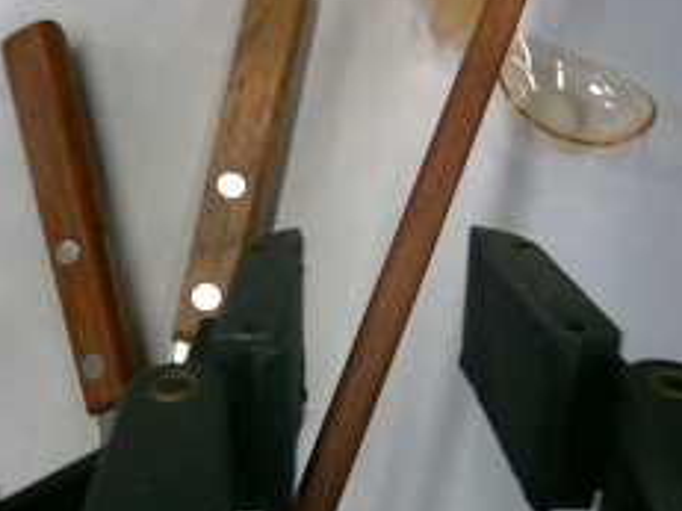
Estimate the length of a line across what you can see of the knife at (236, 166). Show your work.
Actual size ≈ 1.6 cm
Edge pixels: (211, 161), (278, 176)
Size in the image = √((278 - 211)² + (176 - 161)²) = 69 px
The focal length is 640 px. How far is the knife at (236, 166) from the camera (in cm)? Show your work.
Depth = focal length × actual size / size in the image = 640 × 1.6 / 69 = 14.8 cm
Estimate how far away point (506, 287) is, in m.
0.084
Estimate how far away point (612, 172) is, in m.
0.161
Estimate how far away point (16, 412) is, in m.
0.150
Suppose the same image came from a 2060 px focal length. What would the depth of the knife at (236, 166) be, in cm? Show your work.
Depth = focal length × actual size / size in the image = 2060 × 1.6 / 69 = 47.8 cm
